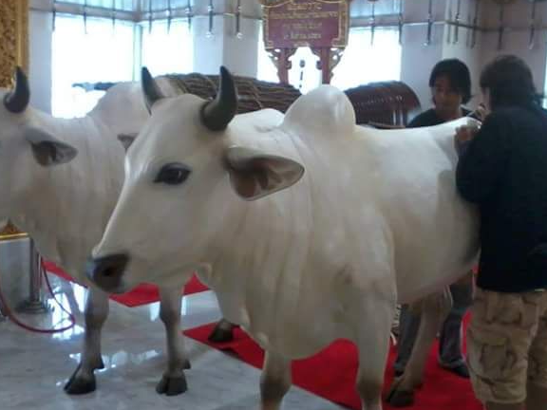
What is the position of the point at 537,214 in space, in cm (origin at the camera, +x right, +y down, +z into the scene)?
(77, 3, 210)

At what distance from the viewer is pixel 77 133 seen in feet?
9.76

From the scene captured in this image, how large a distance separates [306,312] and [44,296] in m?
2.69

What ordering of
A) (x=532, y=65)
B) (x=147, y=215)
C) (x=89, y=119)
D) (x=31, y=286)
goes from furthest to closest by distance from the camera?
(x=532, y=65), (x=31, y=286), (x=89, y=119), (x=147, y=215)

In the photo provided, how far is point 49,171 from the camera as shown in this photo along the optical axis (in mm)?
2845

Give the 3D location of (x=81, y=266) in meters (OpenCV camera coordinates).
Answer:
(-0.79, 0.25, 2.92)

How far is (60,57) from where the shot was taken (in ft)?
30.8

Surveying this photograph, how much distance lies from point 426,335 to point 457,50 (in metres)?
6.07

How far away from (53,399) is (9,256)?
1.44 m

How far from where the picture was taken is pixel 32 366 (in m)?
3.32

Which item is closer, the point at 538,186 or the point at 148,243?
the point at 148,243

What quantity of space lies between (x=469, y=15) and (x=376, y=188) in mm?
7023

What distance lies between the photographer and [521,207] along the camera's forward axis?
209cm

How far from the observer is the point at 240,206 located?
187cm

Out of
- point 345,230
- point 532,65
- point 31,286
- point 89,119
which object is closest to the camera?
point 345,230

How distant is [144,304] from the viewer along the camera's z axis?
4390mm

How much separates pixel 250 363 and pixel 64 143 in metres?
1.44

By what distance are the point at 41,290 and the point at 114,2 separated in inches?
251

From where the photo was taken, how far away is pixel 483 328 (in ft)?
7.18

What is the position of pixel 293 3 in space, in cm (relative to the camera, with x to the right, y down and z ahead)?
(20, -201, 709)

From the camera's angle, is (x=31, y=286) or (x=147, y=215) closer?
(x=147, y=215)

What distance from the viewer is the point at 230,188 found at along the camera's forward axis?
1.83m
